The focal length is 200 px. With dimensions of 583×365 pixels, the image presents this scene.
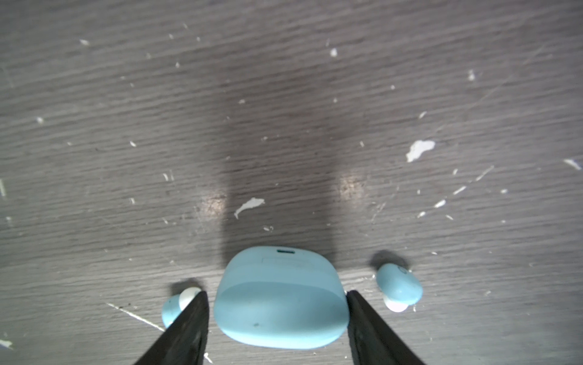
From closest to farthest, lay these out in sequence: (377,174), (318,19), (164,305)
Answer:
(318,19), (377,174), (164,305)

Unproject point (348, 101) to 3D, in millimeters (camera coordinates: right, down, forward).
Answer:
(26, -29, 76)

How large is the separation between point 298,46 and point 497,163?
0.092 meters

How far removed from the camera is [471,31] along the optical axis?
6.7 centimetres

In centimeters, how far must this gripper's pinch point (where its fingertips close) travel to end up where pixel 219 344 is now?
7.5

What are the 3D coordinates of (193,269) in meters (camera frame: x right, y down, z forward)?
(-0.046, 0.043, 0.110)

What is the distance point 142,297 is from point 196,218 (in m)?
0.066

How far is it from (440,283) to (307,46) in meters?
0.129

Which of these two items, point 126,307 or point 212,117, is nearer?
point 212,117

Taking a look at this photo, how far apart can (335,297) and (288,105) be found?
76 millimetres

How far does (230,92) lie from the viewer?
76 millimetres

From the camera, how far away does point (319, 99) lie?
0.249ft

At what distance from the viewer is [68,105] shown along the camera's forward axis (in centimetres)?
7.8

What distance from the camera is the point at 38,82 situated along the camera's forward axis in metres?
0.075

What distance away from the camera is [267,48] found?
0.229 feet

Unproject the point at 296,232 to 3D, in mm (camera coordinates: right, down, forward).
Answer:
(9, 22, 99)

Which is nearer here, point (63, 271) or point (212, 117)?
point (212, 117)

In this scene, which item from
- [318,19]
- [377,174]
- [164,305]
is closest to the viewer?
[318,19]

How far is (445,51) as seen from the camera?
0.227ft

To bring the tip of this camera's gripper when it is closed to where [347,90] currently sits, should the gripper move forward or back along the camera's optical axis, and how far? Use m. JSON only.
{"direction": "back", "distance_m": 0.020}

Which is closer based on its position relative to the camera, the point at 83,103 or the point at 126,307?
the point at 83,103

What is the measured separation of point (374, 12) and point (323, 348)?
0.555 feet

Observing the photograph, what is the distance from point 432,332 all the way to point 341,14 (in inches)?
6.65

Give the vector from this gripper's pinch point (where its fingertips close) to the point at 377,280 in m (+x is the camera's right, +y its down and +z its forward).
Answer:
(0.050, -0.005, 0.008)

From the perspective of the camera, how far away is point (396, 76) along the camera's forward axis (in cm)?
7.2

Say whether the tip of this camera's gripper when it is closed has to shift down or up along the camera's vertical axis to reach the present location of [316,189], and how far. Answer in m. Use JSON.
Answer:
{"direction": "up", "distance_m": 0.048}

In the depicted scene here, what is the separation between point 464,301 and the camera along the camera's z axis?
4.57 inches
